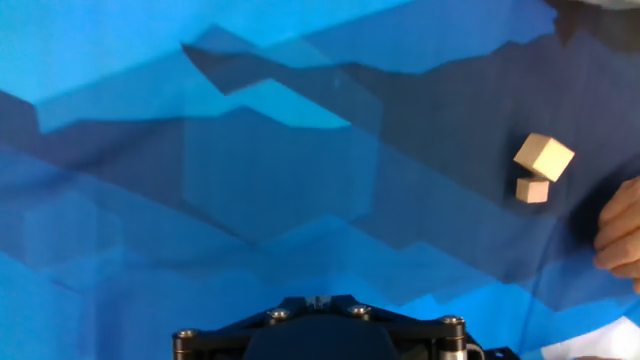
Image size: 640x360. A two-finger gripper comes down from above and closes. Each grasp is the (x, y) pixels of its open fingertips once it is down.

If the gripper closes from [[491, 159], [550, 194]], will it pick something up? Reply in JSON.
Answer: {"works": false, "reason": "slips"}

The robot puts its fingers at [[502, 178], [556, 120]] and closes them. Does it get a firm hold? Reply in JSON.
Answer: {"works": true}

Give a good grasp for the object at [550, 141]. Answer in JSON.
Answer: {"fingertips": [[515, 124], [571, 165]]}

